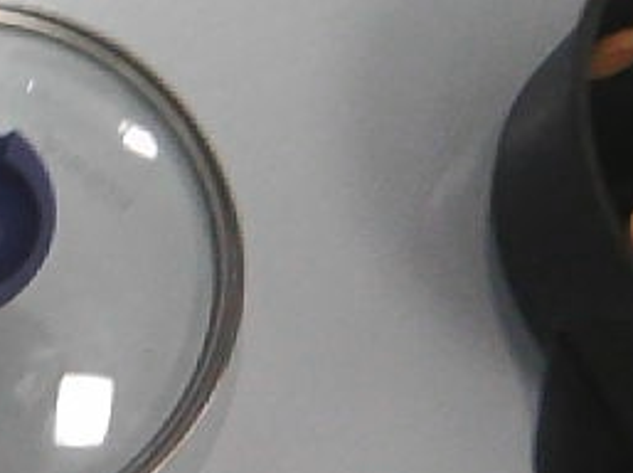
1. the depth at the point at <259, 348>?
364 millimeters
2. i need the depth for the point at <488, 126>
399 millimeters
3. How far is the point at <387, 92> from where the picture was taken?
395 millimeters
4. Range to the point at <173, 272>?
364 millimeters
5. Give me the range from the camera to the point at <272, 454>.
357 millimeters
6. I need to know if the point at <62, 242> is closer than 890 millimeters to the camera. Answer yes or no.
Yes
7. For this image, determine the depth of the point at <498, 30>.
409 millimeters
